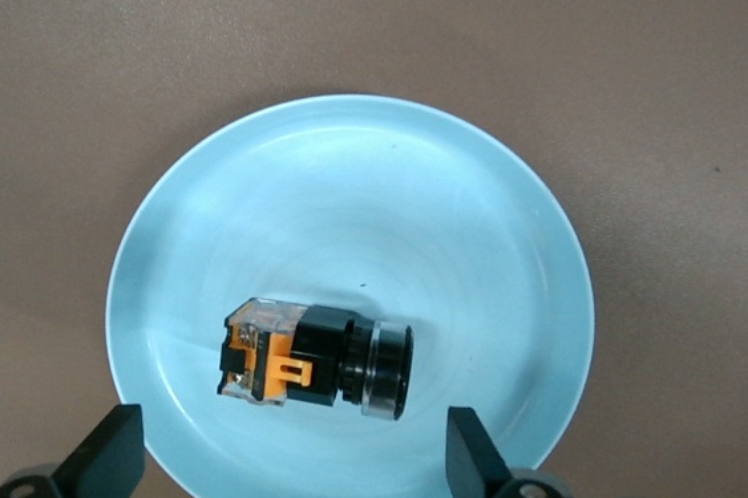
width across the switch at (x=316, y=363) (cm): 3.6
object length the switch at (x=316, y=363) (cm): 6.7
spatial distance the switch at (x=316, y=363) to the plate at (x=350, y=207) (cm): 6.1
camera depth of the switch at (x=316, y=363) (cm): 17.9
